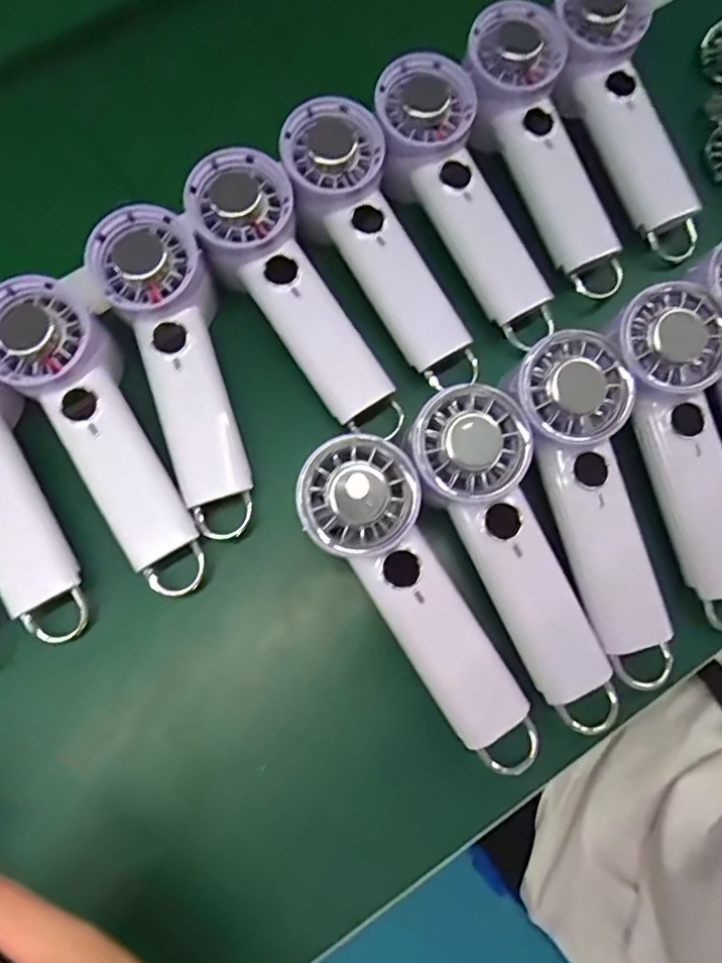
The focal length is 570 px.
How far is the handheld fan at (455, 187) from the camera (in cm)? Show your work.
Edge pixels: (408, 54), (520, 352)
Physical size ~ 20.1 cm
Size in the image = sqrt((520 - 408)**2 + (352 - 54)**2) = 318 px
Depth = focal length * physical size / size in the image = 570 * 20.1 / 318 = 36.0 cm
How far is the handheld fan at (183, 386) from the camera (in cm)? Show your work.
Edge pixels: (119, 207), (251, 522)
Physical size ~ 20.2 cm
Size in the image = sqrt((251 - 119)**2 + (522 - 207)**2) = 342 px
Depth = focal length * physical size / size in the image = 570 * 20.2 / 342 = 33.7 cm
